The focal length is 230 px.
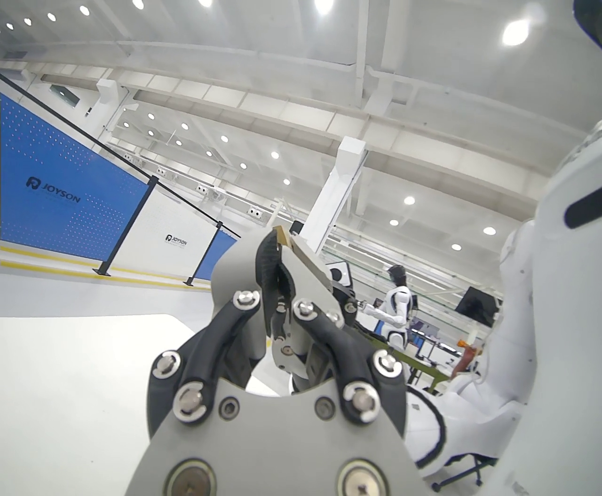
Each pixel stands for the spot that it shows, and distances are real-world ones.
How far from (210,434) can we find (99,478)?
1.091 feet

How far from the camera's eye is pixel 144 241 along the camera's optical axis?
261.3cm

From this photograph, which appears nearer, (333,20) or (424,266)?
(333,20)

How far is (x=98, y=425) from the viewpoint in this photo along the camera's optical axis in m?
0.291

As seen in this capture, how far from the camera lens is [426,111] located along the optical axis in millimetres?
4135

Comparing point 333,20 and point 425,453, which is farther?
point 333,20

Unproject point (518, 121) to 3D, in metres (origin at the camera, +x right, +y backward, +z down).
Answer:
(3.867, -3.375, -2.148)

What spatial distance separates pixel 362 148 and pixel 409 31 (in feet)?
5.831

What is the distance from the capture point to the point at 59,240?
5.943ft

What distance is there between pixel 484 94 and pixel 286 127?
397.9cm

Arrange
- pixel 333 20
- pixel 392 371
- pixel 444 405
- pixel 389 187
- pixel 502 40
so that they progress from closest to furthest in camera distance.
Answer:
pixel 392 371 → pixel 444 405 → pixel 502 40 → pixel 333 20 → pixel 389 187

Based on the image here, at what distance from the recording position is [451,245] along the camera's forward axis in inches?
246.54

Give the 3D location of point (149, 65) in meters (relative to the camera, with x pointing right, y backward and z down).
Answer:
(-3.789, -5.927, -5.225)

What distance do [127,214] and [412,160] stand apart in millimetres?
4701

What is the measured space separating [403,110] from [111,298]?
18.271 feet

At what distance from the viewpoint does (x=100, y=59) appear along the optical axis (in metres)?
6.084

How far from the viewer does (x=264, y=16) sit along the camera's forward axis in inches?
154.47

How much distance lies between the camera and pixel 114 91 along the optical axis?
5963 millimetres

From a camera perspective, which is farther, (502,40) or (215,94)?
(215,94)

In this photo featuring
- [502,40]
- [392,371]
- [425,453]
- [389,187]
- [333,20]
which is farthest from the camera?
[389,187]

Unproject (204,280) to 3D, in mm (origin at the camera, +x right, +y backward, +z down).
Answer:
(-1435, -4026, 525)

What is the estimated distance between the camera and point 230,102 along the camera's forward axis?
552.3cm

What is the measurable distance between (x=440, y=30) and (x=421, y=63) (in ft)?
1.845
